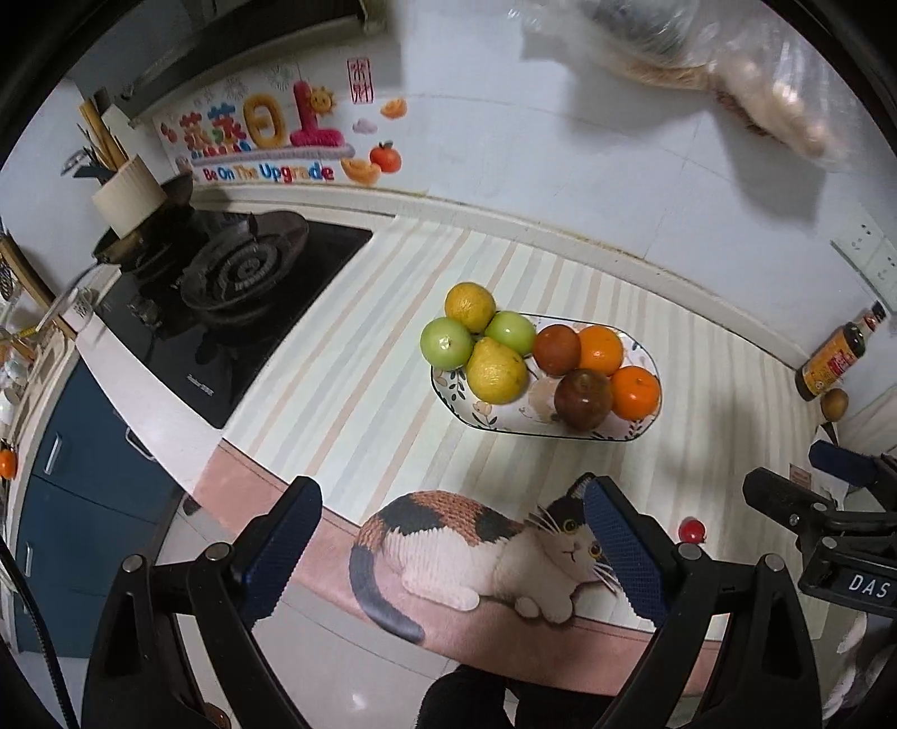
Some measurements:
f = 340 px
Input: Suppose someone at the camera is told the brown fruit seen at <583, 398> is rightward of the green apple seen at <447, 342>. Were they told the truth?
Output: Yes.
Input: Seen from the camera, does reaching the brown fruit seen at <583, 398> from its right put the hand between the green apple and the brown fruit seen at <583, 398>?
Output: No.
